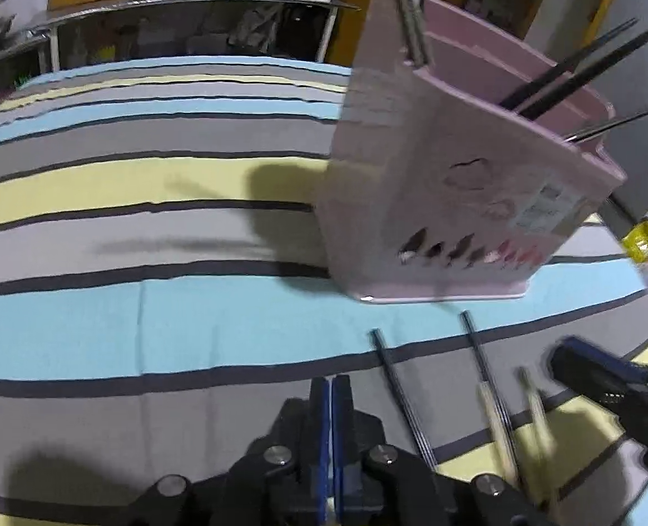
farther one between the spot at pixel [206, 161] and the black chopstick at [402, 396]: spot at pixel [206, 161]
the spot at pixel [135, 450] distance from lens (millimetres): 97
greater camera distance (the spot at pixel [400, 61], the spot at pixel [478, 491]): spot at pixel [400, 61]
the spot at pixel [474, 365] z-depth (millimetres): 159
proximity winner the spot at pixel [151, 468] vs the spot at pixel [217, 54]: spot at pixel [151, 468]
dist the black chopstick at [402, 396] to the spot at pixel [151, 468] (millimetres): 108
